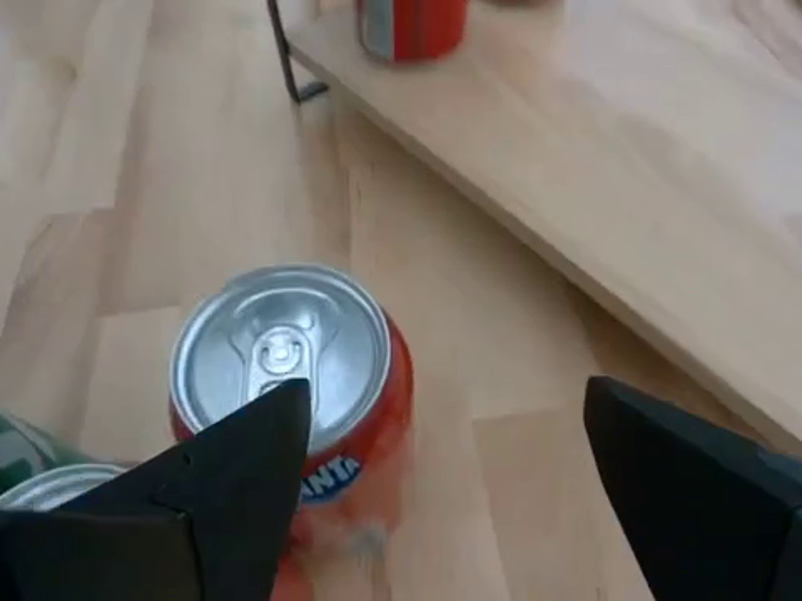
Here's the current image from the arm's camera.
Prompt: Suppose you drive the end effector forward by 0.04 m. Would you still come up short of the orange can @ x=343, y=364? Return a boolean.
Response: False

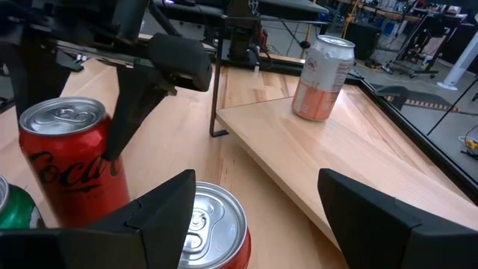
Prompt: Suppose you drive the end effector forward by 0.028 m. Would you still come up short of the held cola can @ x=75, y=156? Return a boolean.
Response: True

